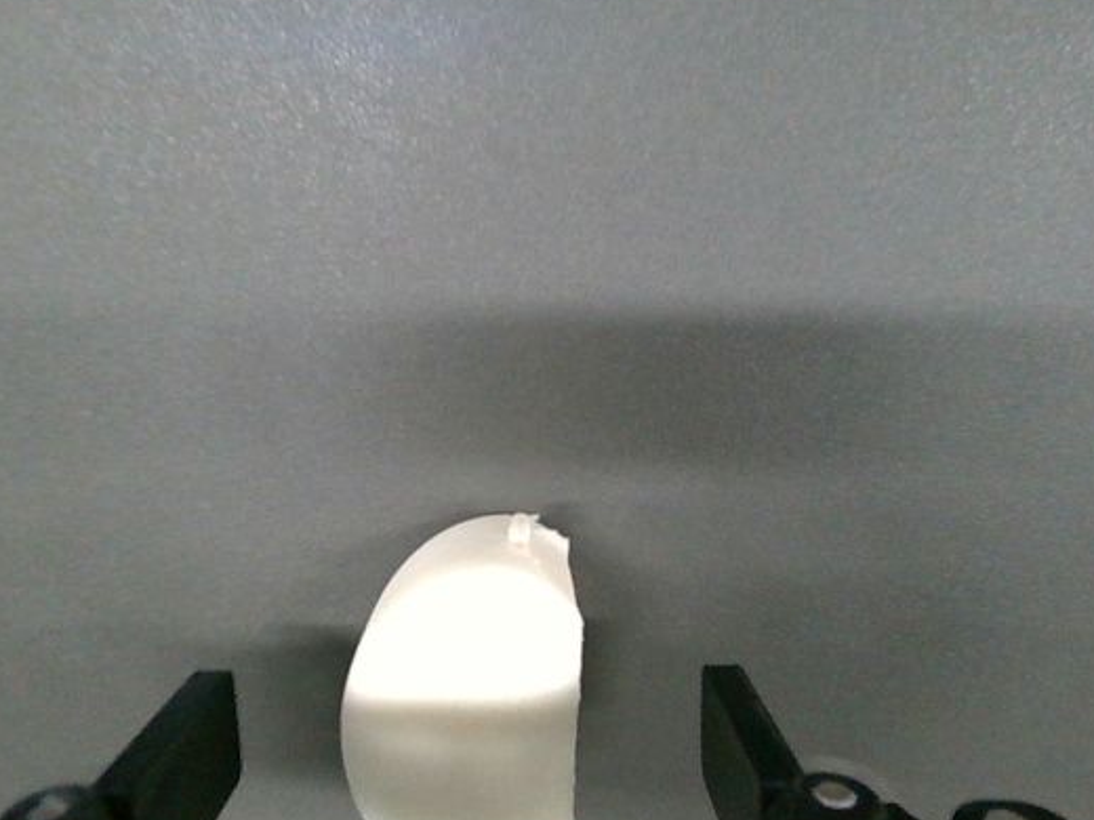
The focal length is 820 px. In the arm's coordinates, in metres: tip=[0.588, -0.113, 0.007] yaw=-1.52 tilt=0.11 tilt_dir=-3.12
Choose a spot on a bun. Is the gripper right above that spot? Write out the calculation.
Bun: pixel (468, 732)
Where the gripper would land: (472, 722)
Gap right in the image ≈ 0.002 m
Gap up in the image ≈ 0.014 m
Image right, in the arm's axes = (cos(yaw), sin(yaw)) = (cos(-1.52), sin(-1.52)) = (0.051, -0.999)
Image up, in the arm's axes = (-sin(yaw), cos(yaw)) = (0.999, 0.051)
Move = gap right × image right + gap up × image up = 0.002 × (0.051, -0.999) + 0.014 × (0.999, 0.051) = (0.014, -0.001) m
New position = tip + move = (0.588, -0.113) + (0.014, -0.001) = (0.602, -0.114) m
Distance to move = √(0.014² + (-0.001)²) = 0.014 m
Lined up (within 0.02 m)? 0.014 < 0.02, so yes
